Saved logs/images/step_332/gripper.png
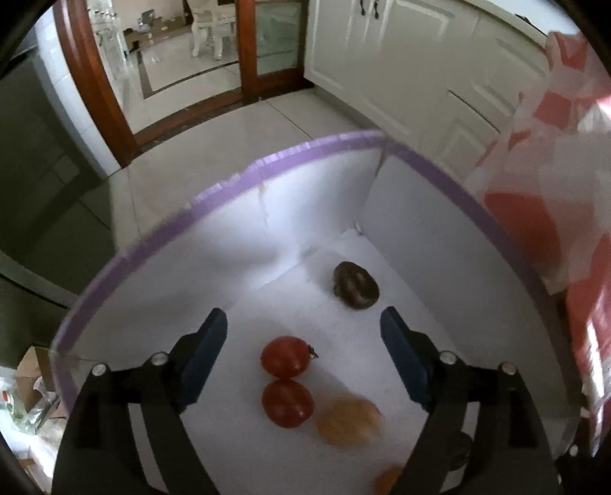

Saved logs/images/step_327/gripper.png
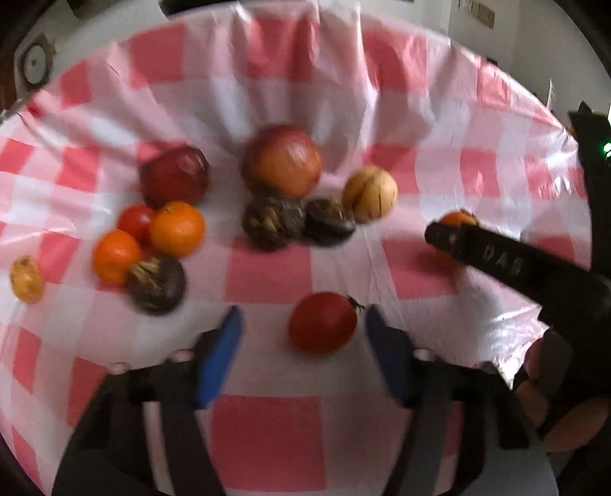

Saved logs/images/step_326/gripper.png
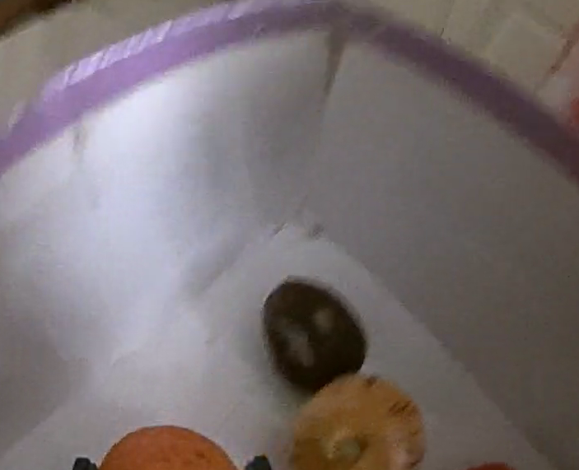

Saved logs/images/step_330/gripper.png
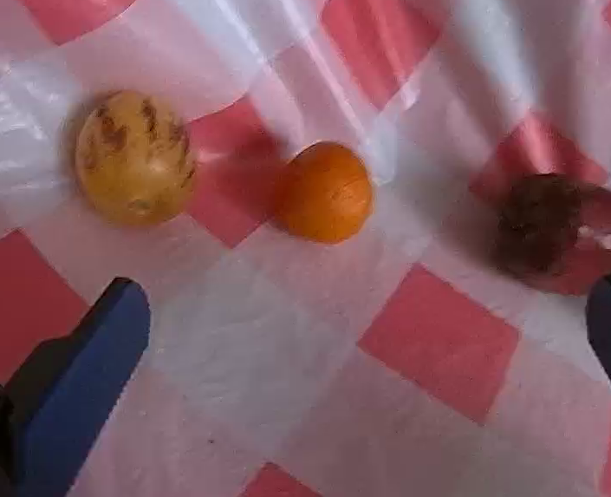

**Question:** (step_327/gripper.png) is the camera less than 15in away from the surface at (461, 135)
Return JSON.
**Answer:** {"value": true}

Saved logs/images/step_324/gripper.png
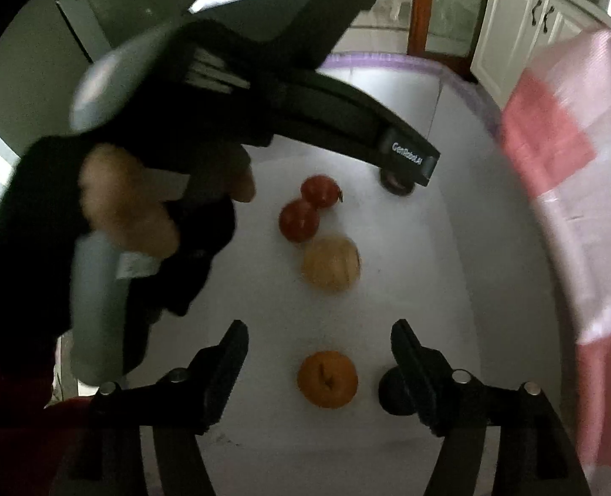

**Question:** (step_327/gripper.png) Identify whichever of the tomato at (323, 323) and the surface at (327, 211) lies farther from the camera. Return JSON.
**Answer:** {"value": "surface at (327, 211)"}

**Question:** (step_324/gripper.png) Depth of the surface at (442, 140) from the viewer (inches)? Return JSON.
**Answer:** {"value_in": 7.6}

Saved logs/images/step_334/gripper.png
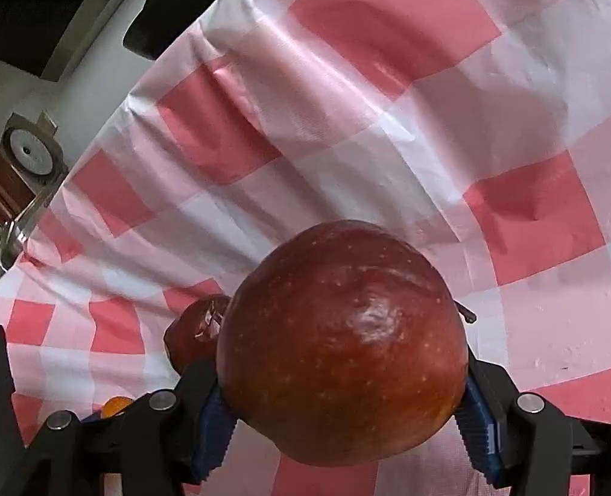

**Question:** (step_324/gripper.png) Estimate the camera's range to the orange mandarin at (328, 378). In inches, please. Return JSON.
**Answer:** {"value_in": 6.6}

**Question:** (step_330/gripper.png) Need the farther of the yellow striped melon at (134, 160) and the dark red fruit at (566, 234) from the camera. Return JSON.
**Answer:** {"value": "dark red fruit"}

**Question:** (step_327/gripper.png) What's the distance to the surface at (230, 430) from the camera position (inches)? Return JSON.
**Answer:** {"value_in": 3.5}

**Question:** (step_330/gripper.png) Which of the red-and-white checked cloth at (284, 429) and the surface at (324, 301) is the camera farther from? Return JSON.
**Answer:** {"value": "surface at (324, 301)"}

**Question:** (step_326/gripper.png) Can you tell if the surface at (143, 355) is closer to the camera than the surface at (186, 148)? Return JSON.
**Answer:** {"value": false}

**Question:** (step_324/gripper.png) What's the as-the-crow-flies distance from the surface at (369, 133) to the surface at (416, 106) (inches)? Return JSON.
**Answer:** {"value_in": 7.2}

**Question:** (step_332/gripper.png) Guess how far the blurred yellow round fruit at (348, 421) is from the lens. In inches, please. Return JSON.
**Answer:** {"value_in": 5.3}

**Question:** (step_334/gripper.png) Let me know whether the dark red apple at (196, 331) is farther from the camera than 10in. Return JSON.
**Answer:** {"value": false}

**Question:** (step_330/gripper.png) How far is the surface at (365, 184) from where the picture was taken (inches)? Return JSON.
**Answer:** {"value_in": 7.8}

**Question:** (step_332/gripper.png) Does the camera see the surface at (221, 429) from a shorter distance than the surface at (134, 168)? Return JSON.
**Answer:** {"value": true}

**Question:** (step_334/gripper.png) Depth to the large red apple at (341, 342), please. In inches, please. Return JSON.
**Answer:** {"value_in": 2.8}

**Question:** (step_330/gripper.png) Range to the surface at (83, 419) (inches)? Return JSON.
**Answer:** {"value_in": 3.4}

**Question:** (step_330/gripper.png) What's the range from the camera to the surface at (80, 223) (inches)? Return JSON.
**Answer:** {"value_in": 7.2}

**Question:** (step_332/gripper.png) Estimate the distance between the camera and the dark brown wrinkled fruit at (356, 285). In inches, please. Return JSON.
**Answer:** {"value_in": 6.6}

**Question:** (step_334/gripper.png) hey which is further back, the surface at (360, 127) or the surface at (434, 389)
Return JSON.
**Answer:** {"value": "surface at (360, 127)"}

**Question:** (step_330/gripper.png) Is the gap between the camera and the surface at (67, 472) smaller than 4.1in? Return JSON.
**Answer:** {"value": true}

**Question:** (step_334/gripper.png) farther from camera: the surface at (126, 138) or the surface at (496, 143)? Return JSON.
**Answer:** {"value": "surface at (126, 138)"}

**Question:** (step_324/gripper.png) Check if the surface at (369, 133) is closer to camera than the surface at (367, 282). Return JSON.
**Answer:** {"value": true}

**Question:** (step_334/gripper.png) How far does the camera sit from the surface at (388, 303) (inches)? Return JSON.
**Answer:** {"value_in": 2.9}

